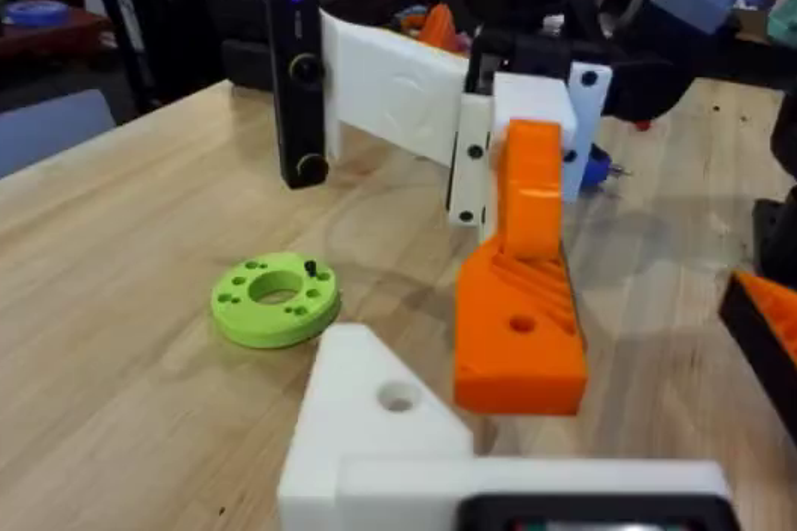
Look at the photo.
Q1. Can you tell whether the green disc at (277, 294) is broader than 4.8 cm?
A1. yep

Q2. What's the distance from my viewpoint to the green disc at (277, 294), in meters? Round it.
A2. 0.42 m

